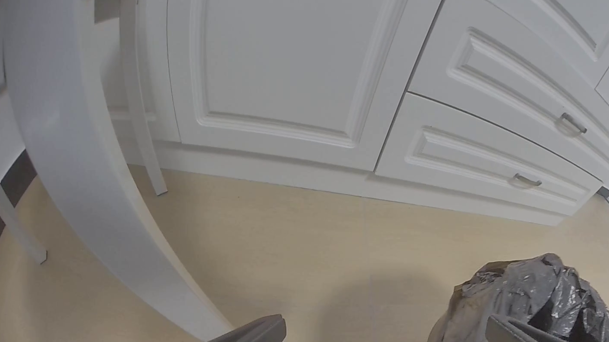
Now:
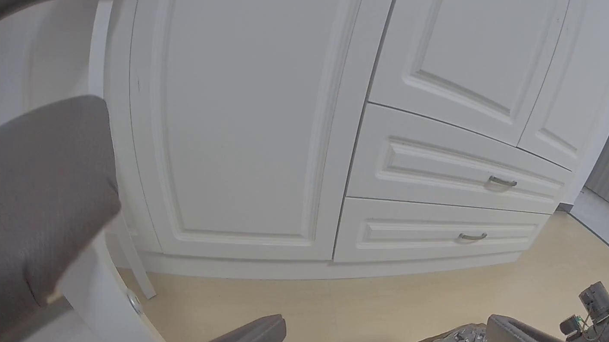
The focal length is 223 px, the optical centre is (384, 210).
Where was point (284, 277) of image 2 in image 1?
[315, 186]
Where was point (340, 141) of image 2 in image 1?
[414, 20]
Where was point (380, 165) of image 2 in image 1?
[454, 61]
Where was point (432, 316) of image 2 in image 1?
[471, 257]
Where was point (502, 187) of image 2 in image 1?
[572, 130]
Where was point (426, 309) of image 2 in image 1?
[465, 249]
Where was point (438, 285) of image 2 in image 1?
[479, 228]
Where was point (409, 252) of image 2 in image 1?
[459, 182]
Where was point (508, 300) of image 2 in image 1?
hidden
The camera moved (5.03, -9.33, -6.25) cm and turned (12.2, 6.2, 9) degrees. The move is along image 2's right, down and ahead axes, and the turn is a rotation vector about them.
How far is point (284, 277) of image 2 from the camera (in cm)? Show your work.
Same point in image 1: (315, 186)
Lens distortion: too large to triangulate
Depth ≈ 52.3 cm
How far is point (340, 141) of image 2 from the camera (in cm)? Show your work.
Same point in image 1: (414, 20)
Lens distortion: too large to triangulate
Depth ≈ 37.3 cm
